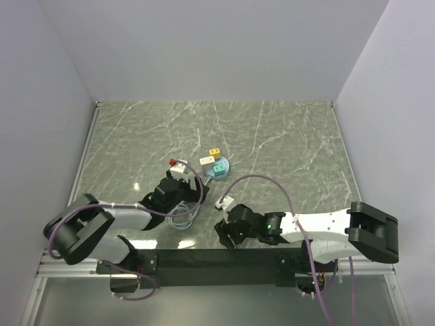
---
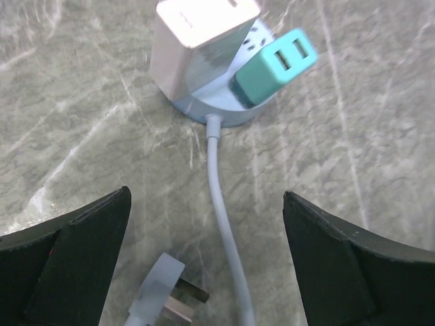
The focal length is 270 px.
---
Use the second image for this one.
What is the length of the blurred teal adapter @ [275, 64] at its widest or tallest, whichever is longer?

5.3 cm

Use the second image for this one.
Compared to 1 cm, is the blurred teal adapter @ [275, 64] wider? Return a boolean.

true

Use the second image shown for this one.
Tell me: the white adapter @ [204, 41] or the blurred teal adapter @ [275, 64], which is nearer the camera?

the white adapter

